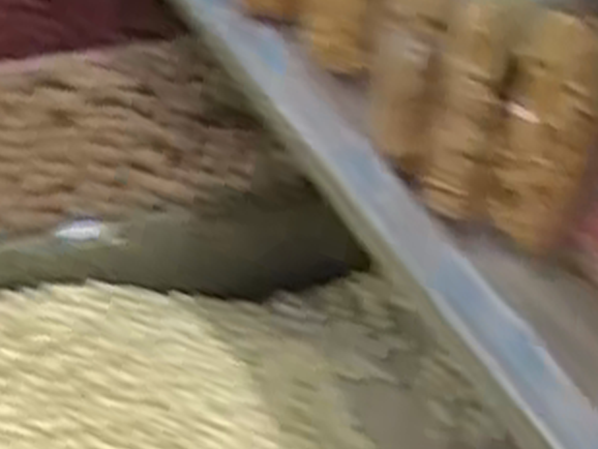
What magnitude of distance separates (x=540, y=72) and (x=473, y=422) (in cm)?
46.7

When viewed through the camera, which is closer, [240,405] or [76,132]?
[240,405]

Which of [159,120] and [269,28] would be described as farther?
[159,120]

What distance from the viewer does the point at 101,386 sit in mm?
1069

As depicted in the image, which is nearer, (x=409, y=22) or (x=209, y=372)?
(x=409, y=22)

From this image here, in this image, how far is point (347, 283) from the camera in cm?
127.0

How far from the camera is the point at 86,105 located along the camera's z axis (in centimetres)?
134.4

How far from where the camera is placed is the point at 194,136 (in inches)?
52.08

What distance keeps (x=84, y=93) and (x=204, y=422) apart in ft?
1.577

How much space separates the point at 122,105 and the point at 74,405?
42.1 cm

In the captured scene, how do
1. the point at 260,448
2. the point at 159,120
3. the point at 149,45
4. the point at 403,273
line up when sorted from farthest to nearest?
the point at 149,45 → the point at 159,120 → the point at 260,448 → the point at 403,273

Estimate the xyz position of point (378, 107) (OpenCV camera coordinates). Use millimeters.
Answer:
(67, -98, 976)

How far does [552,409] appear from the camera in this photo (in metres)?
0.708

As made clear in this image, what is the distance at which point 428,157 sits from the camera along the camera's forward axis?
2.863ft

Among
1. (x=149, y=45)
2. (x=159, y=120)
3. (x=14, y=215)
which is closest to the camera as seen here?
(x=14, y=215)

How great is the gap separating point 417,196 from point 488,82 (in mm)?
112

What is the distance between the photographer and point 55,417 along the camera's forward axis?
1.041 m

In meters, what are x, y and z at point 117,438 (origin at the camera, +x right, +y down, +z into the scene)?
(-0.160, 0.188, 1.036)

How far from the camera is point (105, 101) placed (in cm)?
135.2

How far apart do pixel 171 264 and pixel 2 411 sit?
0.302 metres

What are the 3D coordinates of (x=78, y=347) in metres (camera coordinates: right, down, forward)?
(-0.203, 0.113, 1.088)

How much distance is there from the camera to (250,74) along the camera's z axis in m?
1.068

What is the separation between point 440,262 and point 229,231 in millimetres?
468
